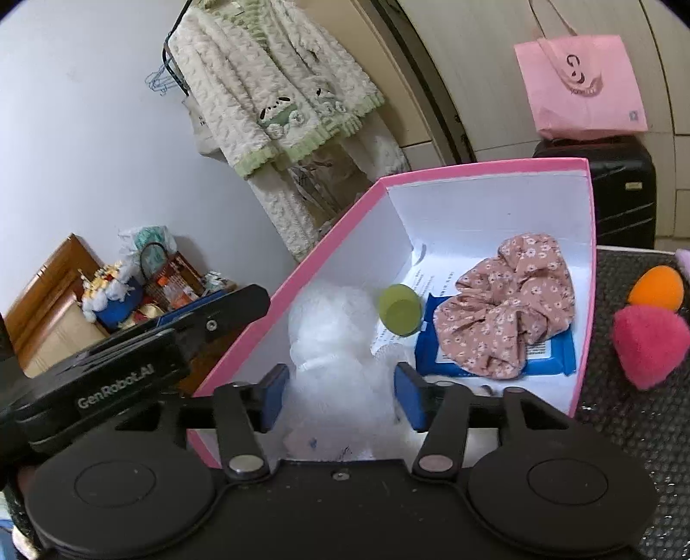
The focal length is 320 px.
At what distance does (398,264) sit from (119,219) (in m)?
1.242

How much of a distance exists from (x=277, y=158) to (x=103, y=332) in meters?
0.865

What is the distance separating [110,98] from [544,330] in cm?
159.4

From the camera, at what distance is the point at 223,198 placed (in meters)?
1.357

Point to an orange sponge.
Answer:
(657, 288)

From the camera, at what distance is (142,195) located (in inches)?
43.63

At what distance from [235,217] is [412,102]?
92.3 centimetres

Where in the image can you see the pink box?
[589,276]

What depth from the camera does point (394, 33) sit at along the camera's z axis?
538mm

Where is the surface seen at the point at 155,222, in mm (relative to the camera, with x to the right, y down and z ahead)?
(-777, -325, 1169)

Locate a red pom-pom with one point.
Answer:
[649,345]

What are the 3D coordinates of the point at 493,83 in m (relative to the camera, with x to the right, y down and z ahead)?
(0.429, -0.609, 0.674)

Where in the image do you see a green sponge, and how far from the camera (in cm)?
[400, 309], 28.2 cm

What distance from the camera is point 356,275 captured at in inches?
11.51

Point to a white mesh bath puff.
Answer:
(332,345)

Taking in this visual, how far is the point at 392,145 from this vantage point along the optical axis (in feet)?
3.587

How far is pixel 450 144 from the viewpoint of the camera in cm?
71.3

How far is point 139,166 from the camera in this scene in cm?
107.3

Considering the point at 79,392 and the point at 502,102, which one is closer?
the point at 79,392

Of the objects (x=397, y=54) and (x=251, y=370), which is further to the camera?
(x=397, y=54)

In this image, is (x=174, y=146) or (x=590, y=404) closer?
(x=590, y=404)

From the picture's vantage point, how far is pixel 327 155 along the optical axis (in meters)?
1.242

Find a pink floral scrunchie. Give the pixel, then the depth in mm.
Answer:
(509, 306), 187 mm
